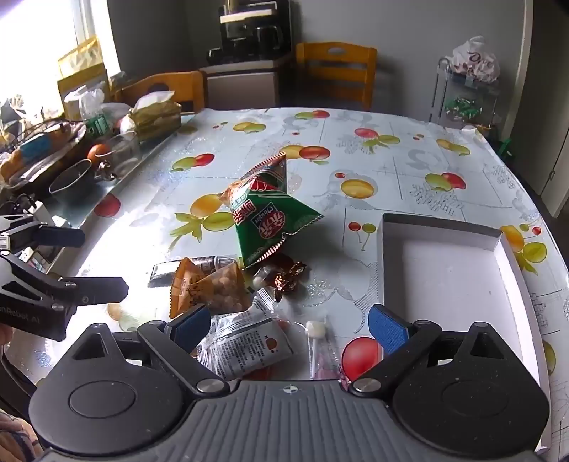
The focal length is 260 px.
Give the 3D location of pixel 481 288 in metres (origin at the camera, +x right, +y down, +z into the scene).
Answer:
(0.244, 0.057, 0.271)

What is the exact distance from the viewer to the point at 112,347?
0.212 feet

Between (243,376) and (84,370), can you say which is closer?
(84,370)

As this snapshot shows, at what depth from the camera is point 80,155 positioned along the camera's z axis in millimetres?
548

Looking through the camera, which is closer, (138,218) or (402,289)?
(402,289)

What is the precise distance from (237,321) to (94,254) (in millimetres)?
302

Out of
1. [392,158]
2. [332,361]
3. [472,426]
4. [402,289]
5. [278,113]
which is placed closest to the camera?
[472,426]

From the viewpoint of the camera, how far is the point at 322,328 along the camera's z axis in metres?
0.255

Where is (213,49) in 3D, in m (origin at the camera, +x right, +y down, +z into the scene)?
(-0.396, -1.004, 1.059)

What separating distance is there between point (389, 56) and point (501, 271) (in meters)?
1.382

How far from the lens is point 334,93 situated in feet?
4.172

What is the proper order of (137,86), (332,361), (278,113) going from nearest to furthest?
(332,361)
(278,113)
(137,86)

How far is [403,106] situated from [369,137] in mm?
1063

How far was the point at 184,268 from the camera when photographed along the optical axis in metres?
0.265

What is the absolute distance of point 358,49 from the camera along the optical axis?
1.068m

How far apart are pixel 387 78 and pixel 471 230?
1.329 m

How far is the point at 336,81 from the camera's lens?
4.022 ft

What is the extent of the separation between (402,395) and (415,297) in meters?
0.256

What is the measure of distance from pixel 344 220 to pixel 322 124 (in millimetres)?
348

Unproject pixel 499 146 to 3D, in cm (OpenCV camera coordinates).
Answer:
(123.5, -57.9, 112.5)

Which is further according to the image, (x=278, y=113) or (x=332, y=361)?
(x=278, y=113)

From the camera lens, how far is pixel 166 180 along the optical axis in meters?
0.476

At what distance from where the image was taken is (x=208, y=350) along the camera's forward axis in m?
0.225
